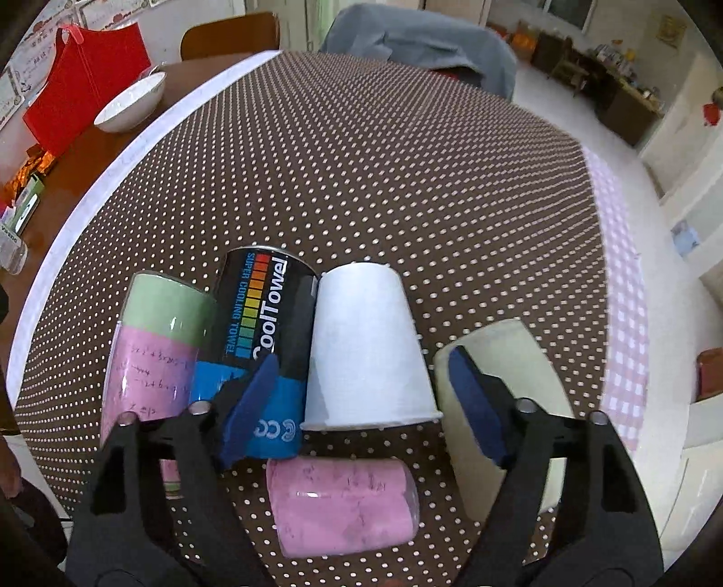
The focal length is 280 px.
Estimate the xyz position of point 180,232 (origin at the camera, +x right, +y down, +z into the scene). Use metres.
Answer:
(-0.174, -0.046, 0.225)

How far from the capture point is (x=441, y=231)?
23.2cm

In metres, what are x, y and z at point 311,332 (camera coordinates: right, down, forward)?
(-0.027, 0.028, 0.147)

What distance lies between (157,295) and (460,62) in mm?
722

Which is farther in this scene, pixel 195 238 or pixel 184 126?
pixel 184 126

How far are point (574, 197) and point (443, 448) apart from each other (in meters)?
0.33

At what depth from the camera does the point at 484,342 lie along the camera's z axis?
0.14 meters

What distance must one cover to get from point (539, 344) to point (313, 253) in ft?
0.65

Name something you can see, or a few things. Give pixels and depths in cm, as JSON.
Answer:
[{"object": "pale cream cup", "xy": [521, 361], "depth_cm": 12.3}, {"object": "black-and-blue CoolTowel can", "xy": [262, 334], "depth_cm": 12.6}, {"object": "brown dotted tablecloth", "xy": [406, 158], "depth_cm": 27.1}, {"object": "white paper cup", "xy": [366, 347], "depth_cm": 12.9}, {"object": "pink roll", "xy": [341, 505], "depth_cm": 9.5}, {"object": "pink-and-green canister", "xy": [153, 342], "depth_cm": 12.4}]

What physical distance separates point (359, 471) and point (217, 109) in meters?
0.47

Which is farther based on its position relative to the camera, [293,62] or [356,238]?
[293,62]

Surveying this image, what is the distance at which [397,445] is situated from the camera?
15.8cm

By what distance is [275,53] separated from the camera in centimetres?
43.0

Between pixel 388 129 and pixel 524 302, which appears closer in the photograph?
pixel 524 302

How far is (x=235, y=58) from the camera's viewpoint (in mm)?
435

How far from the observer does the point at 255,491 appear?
13.9cm

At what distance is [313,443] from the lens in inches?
6.20

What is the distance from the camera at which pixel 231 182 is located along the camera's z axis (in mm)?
250
